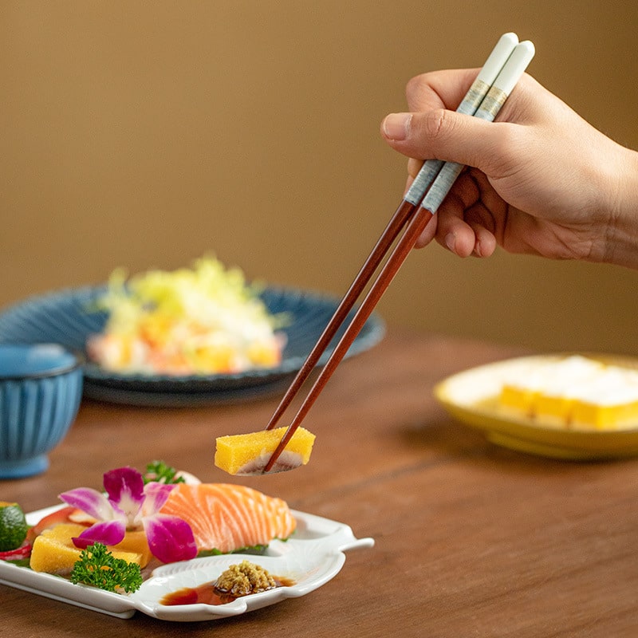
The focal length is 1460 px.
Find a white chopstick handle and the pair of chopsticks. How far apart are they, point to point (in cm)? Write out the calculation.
White chopstick handle: pixel (482, 113), depth ≈ 68.0 cm
Pair of chopsticks: pixel (413, 225), depth ≈ 64.6 cm
Difference in the image plane ≈ 6.4 cm
Depth difference = 68.0 - 64.6 = 3.4 cm
Total distance = sqrt(difference in the image plane^2 + depth difference^2) = sqrt(6.4^2 + 3.4^2) = 7.2 cm
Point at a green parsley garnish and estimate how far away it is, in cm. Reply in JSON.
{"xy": [105, 570], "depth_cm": 59.8}
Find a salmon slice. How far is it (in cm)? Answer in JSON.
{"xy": [230, 515], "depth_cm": 65.8}
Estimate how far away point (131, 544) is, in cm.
63.5
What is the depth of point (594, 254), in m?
0.79
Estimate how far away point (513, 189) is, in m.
0.72
